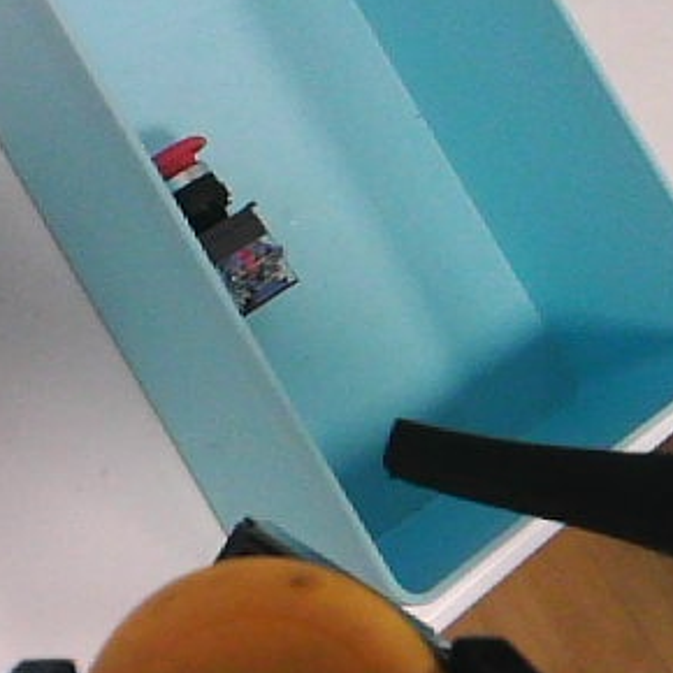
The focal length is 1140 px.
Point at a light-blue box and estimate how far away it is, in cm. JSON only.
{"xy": [370, 47], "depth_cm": 57.1}
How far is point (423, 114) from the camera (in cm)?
57.9
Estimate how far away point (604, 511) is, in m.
0.13
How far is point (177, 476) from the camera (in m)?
0.47
